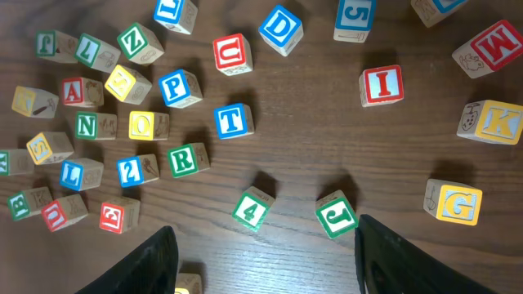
Cutting a strip off one side of this photo to lose the red-lettered cube located at 380,80 but keep the yellow cube located at 148,122, which side should I cut, right or left?
a) right
b) left
Answer: a
Should someone who says the yellow cube located at 148,122 appears left of the gripper in the wrist camera view be corrected?
a) no
b) yes
Answer: a
Copying the photo's arrangement of the red-lettered cube located at 380,80 and the yellow block located at 460,198 onto a shelf, which side would the red-lettered cube located at 380,80 occupy, right or left?
a) left
b) right
Answer: a
Which edge of the yellow block located at 460,198, left or right as the camera sees it, should a person grab to hold it at the end nearest the gripper?
a) right
b) left
Answer: b
